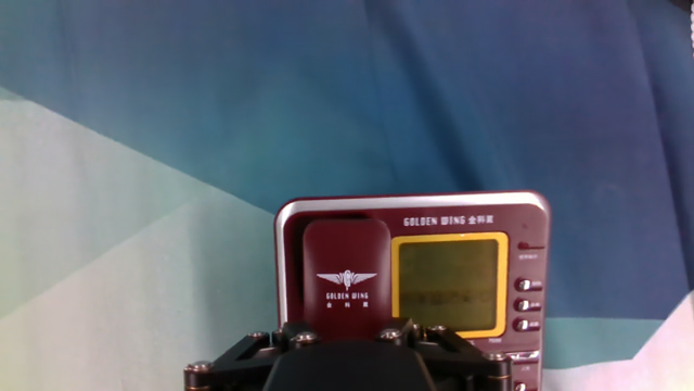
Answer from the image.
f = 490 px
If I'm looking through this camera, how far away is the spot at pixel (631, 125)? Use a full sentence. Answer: The spot at pixel (631, 125) is at a depth of 14.9 inches.
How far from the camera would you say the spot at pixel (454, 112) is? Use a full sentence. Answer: In this image, the depth of the spot at pixel (454, 112) is roughly 14.4 inches.
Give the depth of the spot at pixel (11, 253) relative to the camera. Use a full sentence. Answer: The spot at pixel (11, 253) lies at roughly 13.1 inches from the camera.
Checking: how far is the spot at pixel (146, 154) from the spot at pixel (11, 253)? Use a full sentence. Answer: The straight-line distance between the spot at pixel (146, 154) and the spot at pixel (11, 253) is 4.4 inches.
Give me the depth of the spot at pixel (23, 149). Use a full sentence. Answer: The z-distance from the camera to the spot at pixel (23, 149) is 13.2 inches.
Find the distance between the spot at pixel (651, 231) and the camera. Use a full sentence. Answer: Along the camera's viewing axis, the spot at pixel (651, 231) is 14.9 inches out.
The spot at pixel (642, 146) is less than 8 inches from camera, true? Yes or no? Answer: no
